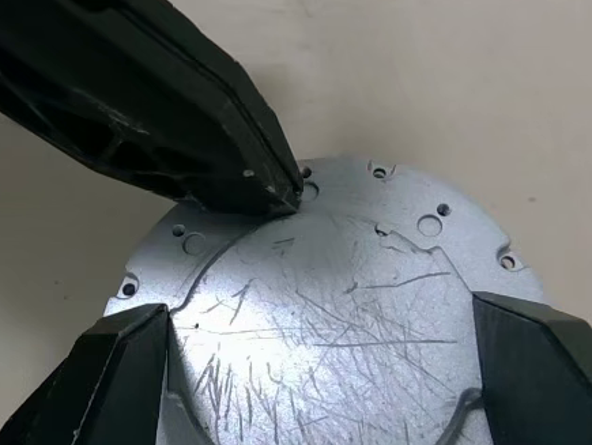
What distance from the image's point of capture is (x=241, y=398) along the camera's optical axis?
9.3cm

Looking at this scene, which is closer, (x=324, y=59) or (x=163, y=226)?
(x=163, y=226)

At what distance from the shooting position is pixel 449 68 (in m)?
0.167

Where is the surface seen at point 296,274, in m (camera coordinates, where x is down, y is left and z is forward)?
(0.010, 0.000, 0.103)

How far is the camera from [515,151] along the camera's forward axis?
157 millimetres

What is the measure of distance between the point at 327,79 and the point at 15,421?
0.431 feet

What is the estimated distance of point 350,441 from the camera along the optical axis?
0.089 metres

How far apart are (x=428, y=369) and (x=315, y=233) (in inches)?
1.30

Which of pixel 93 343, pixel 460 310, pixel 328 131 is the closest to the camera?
pixel 93 343

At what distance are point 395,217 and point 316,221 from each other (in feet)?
0.053

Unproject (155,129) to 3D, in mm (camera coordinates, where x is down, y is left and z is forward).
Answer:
(-15, 22, 84)

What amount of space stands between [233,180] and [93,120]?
0.026 meters

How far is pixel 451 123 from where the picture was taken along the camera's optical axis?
161mm

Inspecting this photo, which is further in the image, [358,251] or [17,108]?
[358,251]

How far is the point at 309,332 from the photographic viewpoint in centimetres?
9.8

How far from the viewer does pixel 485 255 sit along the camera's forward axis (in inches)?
4.24

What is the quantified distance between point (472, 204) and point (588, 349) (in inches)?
1.73

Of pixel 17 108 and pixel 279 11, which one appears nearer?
pixel 17 108

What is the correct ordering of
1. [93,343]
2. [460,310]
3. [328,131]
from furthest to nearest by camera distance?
[328,131] → [460,310] → [93,343]

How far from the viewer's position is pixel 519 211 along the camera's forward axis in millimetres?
151

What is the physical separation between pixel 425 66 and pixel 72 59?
0.390 feet

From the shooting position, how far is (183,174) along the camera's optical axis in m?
0.094

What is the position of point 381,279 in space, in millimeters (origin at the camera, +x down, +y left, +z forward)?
(11, -16, 103)
